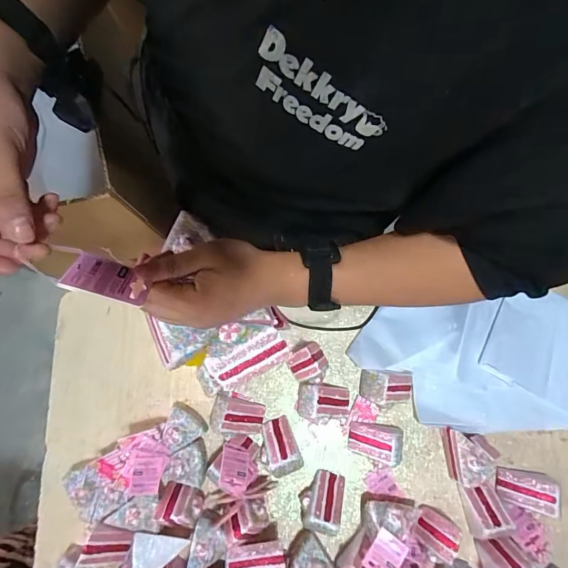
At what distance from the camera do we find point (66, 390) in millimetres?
718

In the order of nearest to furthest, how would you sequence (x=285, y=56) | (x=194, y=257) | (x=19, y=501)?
(x=285, y=56), (x=194, y=257), (x=19, y=501)

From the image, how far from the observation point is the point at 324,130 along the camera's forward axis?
8.84 inches

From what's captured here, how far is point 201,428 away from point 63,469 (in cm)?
26.1

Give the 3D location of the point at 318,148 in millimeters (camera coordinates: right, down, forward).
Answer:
(22, -85, 242)

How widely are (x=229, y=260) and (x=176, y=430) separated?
1.391 feet

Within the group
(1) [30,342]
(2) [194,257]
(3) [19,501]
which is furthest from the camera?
(1) [30,342]

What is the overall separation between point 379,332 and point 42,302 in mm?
1493

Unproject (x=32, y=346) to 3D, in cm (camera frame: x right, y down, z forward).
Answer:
(-101.0, 25.3, 156.0)

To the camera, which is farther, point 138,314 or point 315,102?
point 138,314

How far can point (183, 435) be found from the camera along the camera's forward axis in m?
0.642

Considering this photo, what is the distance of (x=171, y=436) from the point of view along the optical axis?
63.5cm

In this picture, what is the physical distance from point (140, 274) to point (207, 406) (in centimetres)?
46.3

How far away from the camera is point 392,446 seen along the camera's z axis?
629 mm

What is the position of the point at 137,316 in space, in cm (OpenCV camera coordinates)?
(-28.5, 6.4, 75.1)

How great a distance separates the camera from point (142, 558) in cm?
58.4

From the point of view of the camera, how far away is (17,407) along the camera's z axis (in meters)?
1.479

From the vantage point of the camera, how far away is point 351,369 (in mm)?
718

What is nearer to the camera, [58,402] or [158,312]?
[158,312]

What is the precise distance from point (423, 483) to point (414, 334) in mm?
256

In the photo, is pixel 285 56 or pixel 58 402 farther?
pixel 58 402

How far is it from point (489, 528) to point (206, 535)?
0.437 m

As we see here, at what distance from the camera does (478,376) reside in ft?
2.263
